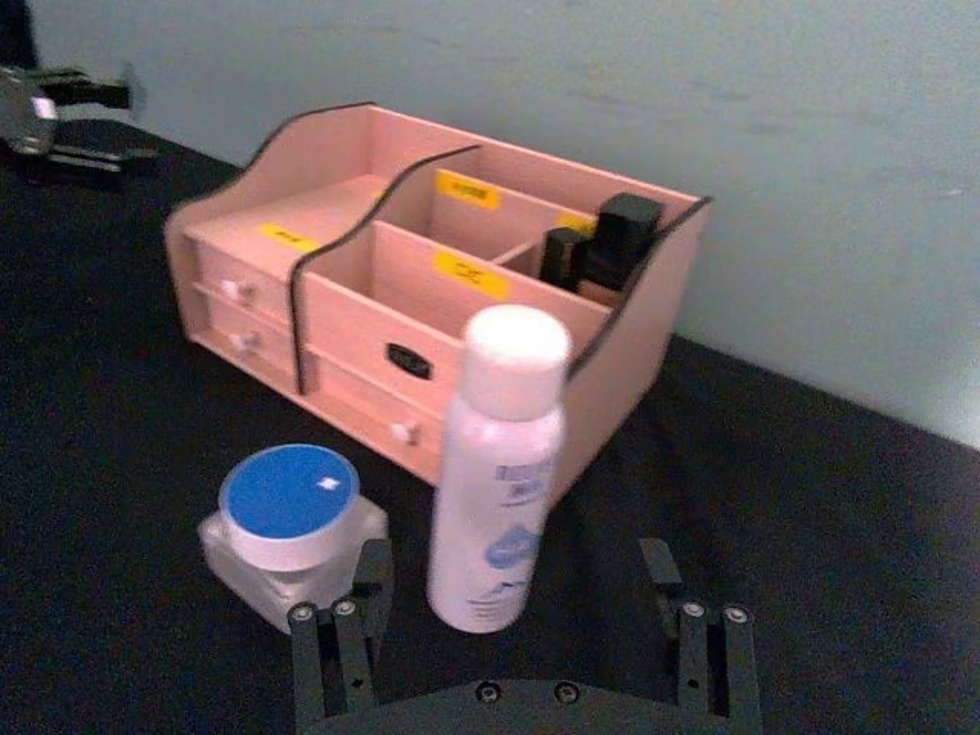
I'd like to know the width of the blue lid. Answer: roughly 5.4 centimetres
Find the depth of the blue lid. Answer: roughly 25.0 centimetres
